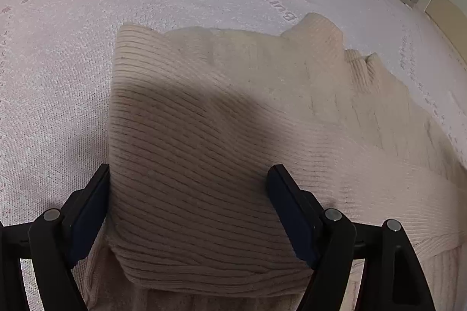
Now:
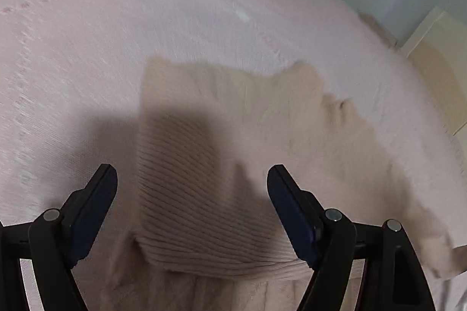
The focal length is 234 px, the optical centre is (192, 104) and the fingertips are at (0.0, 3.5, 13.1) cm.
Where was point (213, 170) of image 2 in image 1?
[209, 153]
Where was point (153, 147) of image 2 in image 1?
[126, 131]
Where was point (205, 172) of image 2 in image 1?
[197, 157]
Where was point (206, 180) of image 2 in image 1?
[199, 167]
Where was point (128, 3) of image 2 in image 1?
out of view
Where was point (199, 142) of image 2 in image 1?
[188, 118]
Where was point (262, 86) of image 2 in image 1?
[270, 45]
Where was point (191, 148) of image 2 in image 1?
[174, 126]
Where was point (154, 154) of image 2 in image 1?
[127, 141]
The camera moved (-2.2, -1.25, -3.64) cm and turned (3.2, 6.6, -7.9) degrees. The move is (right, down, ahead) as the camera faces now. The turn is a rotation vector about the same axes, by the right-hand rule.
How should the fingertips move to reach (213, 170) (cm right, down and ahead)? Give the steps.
Same point in image 1: (209, 153)
Lens distortion: small
Corrected for the turn = (209, 153) rotated by (-3.2, -6.6, 7.9) degrees = (174, 167)
Shift in x = 174 - 213 = -39 px
Pixels from centre = 174 - 192 = -18 px
Depth = (focal length * move right - pixels from centre * move ahead) / shift = (234 * (-2.2) - (-18) * (-3.64)) / (-39) = (-514.8 - 65.52) / (-39) = -580.32 / (-39) = 14.9 cm
Right of the camera = (x - centre x) * depth / focal length = (213 - 192) * 14.9 / 234 = 1.3 cm
Down from the camera = (y - centre y) * depth / focal length = (170 - 104) * 14.9 / 234 = 4.2 cm
From the fingertips = (right, down, depth) - fingertips = (1.3, 4.2, 14.9) - (0.0, 3.5, 13.1) = (1.3, 0.7, 1.8) cm
Between the fingers? no
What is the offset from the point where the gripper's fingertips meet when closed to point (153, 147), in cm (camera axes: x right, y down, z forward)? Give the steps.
Same point in image 1: (126, 131)
Lens distortion: small
Corrected for the turn = (126, 131) rotated by (-3.2, -6.6, 7.9) degrees = (91, 134)
Shift in x = 91 - 153 = -62 px
Pixels from centre = 91 - 192 = -101 px
Depth = (focal length * move right - pixels from centre * move ahead) / shift = (234 * (-2.2) - (-101) * (-3.64)) / (-62) = (-514.8 - 367.64) / (-62) = -882.44 / (-62) = 14.2 cm
Right of the camera = (x - centre x) * depth / focal length = (153 - 192) * 14.2 / 234 = -2.4 cm
Down from the camera = (y - centre y) * depth / focal length = (147 - 104) * 14.2 / 234 = 2.6 cm
From the fingertips = (right, down, depth) - fingertips = (-2.4, 2.6, 14.2) - (0.0, 3.5, 13.1) = (-2.4, -0.9, 1.1) cm
Between the fingers? maybe
